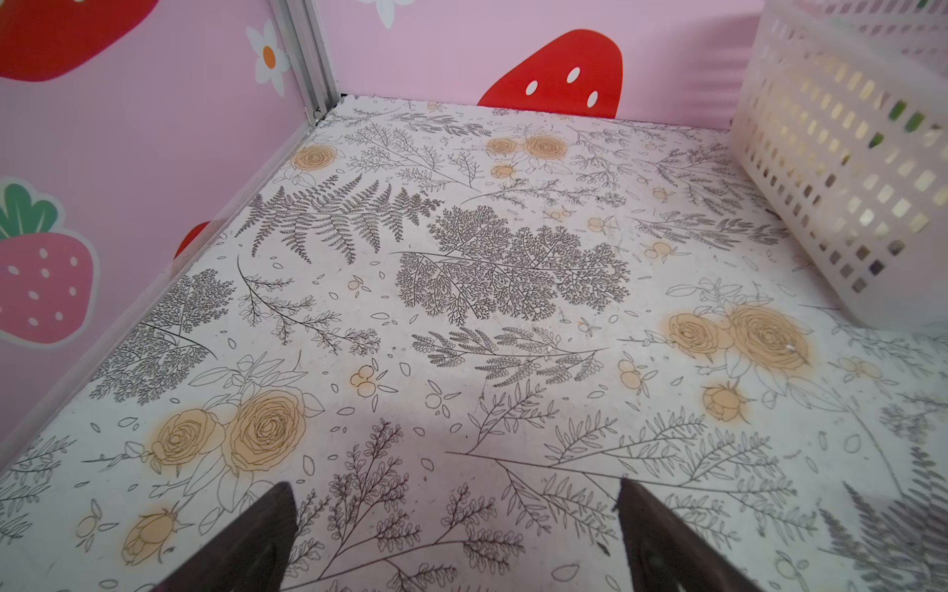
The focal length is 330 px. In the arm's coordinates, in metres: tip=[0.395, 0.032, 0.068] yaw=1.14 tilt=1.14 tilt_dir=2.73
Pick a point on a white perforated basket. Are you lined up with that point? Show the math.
White perforated basket: at (841, 120)
Going straight down, the gripper lands at: (462, 533)
Error right in the picture ~ 0.221 m
Error up in the picture ~ 0.176 m
Picture right, in the arm's axes = (cos(yaw), sin(yaw)) = (cos(1.14), sin(1.14)) = (0.418, 0.909)
Picture up, in the arm's axes = (-sin(yaw), cos(yaw)) = (-0.909, 0.418)
Move = error right * picture right + error up * picture up = 0.221 * (0.418, 0.909) + 0.176 * (-0.909, 0.418) = (-0.068, 0.274) m
Target = tip + move = (0.395, 0.032) + (-0.068, 0.274) = (0.327, 0.306) m
Length of the move = sqrt((-0.068)**2 + 0.274**2) = 0.282 m
Lined up (within 0.02 m)? 0.282 >= 0.02, so no
